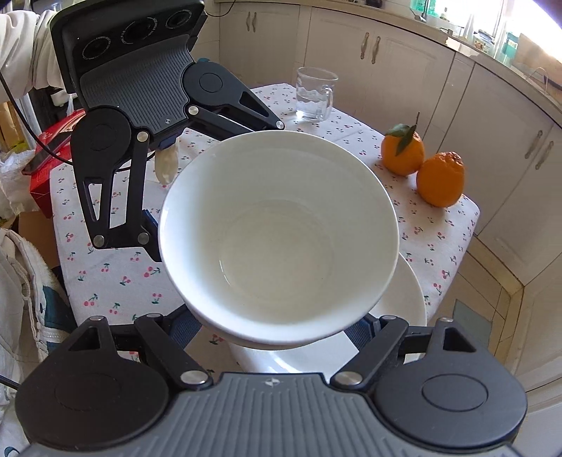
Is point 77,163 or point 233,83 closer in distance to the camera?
point 77,163

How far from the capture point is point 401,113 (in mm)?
960

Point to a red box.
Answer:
(46, 162)

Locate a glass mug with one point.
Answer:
(314,94)

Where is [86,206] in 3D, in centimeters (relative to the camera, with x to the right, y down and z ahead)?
(-10.5, -1.9, 12.0)

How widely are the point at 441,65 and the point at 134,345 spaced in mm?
1179

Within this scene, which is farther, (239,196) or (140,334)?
(239,196)

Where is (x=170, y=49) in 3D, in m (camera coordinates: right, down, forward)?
(-0.068, -0.129, 0.132)

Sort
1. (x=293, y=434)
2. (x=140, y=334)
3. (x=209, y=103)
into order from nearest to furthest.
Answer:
(x=293, y=434) → (x=140, y=334) → (x=209, y=103)

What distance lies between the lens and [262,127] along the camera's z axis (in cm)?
18.2

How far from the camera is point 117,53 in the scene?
0.104 meters

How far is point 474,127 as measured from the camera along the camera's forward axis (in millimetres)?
724

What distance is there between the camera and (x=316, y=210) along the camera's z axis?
5.42 inches

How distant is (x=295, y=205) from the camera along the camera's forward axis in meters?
0.140

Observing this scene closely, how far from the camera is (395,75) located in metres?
0.868

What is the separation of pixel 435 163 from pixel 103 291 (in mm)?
459

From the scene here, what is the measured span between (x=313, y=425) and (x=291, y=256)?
3.78 inches

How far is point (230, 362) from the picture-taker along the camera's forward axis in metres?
0.208
